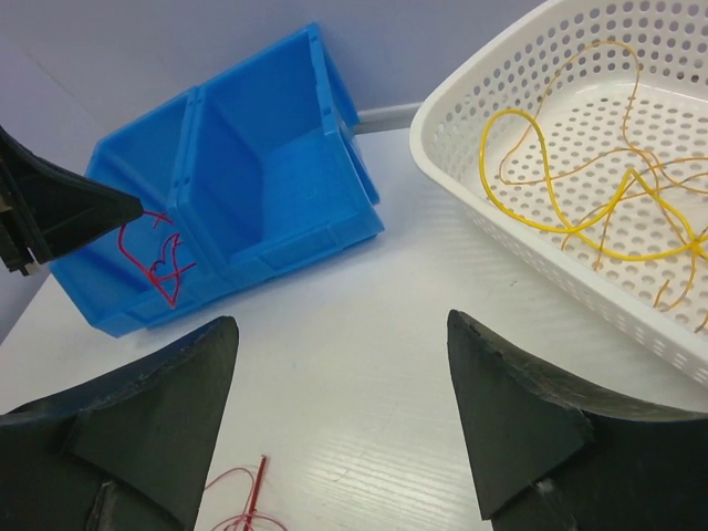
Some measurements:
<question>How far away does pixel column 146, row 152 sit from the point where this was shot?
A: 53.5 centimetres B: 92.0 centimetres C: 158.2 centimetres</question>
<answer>A</answer>
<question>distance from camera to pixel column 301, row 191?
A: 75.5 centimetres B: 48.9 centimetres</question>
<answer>B</answer>
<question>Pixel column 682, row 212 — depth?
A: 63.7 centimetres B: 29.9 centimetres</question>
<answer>B</answer>
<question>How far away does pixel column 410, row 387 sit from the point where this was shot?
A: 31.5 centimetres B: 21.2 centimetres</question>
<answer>A</answer>
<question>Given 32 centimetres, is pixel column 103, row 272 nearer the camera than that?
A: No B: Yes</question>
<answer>A</answer>
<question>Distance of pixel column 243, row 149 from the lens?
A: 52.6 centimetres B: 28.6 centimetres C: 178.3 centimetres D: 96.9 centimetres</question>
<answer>A</answer>
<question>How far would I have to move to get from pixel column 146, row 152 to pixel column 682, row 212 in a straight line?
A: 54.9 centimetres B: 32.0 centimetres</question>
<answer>A</answer>
